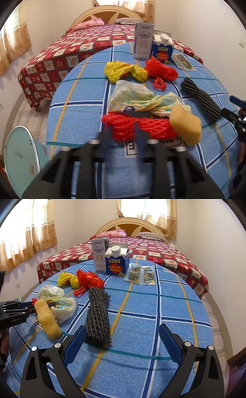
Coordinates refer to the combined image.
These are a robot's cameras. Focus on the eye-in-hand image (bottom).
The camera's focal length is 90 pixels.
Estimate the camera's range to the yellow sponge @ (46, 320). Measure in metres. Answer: 0.121 metres
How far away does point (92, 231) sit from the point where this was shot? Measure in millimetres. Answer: 2078 millimetres
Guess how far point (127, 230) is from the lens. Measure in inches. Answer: 75.3 inches
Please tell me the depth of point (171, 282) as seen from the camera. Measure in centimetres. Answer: 26.8 centimetres
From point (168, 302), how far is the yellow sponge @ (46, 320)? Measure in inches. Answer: 10.1 inches
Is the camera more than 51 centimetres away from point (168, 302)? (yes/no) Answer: no
